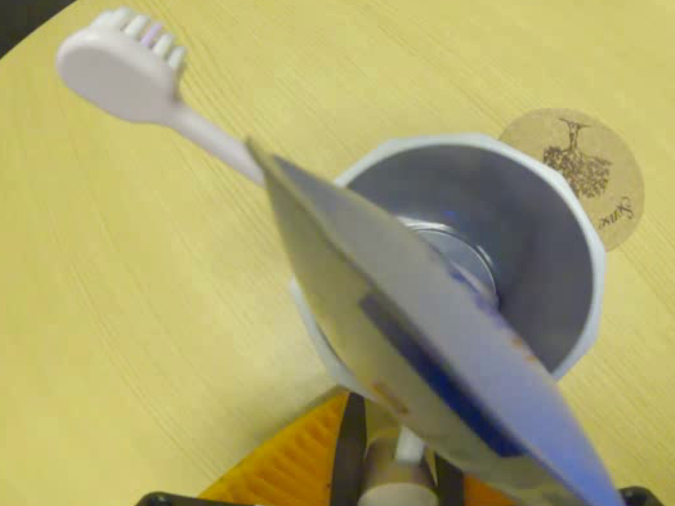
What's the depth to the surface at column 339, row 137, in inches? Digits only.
10
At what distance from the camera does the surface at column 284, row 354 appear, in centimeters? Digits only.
22
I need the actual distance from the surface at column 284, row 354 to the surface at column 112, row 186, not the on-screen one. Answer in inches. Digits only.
7
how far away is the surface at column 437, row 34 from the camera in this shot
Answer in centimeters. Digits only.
27
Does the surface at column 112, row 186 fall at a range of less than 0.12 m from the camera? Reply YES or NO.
NO.
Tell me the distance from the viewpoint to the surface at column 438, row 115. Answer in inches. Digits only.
10
